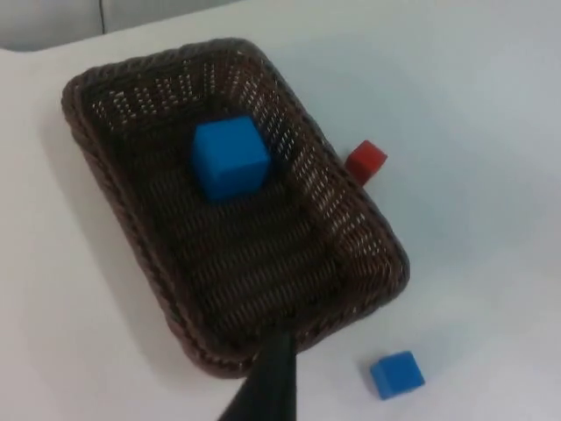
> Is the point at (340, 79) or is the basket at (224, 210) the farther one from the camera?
The point at (340, 79) sits farther back.
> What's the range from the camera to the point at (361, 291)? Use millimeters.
Close to 445 millimeters.
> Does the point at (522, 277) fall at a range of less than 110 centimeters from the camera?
Yes
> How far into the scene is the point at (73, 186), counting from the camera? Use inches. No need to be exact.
Its depth is about 19 inches.
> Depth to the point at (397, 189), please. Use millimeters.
Depth: 559 millimeters.
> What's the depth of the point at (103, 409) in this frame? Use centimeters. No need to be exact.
Its depth is about 40 centimeters.
